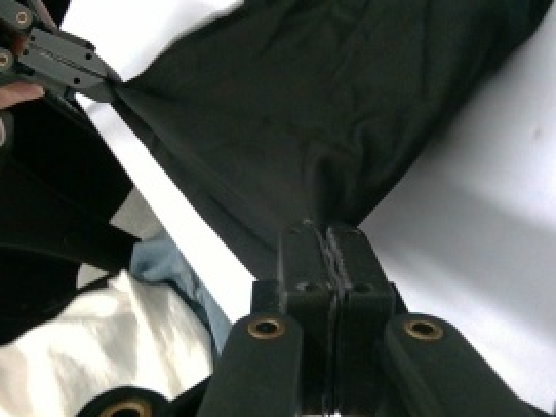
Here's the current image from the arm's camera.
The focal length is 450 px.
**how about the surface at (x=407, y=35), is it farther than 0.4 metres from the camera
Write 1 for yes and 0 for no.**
0

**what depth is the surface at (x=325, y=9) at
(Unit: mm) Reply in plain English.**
The surface at (x=325, y=9) is at a depth of 197 millimetres.

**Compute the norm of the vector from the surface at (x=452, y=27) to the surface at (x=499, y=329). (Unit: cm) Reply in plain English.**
Straight-line distance, the surface at (x=452, y=27) to the surface at (x=499, y=329): 9 centimetres.

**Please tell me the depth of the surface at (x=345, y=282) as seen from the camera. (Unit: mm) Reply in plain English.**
The distance from the camera to the surface at (x=345, y=282) is 75 millimetres.

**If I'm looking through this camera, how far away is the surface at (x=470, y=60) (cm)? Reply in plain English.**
From the lens, the surface at (x=470, y=60) is about 13 centimetres away.

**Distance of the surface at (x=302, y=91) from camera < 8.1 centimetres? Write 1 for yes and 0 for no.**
0

